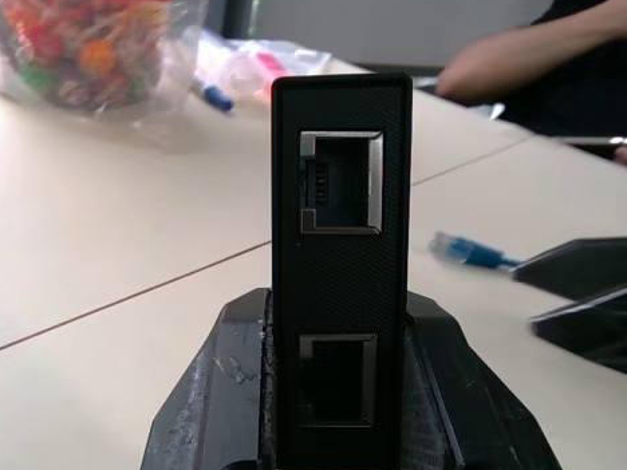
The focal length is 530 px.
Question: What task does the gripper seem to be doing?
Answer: Holding up a black device with ports

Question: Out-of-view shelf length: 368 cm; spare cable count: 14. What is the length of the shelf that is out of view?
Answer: 368 cm

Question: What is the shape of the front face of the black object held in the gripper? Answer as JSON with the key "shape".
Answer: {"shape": "rectangle"}

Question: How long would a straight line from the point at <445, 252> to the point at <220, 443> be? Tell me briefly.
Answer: Best guess: 0.251 metres.

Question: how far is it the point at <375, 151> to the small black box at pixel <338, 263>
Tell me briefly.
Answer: About 0.017 metres, straight-line.

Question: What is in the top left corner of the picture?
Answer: It is a clear plastic bag or container full of colorful wrapped candies.

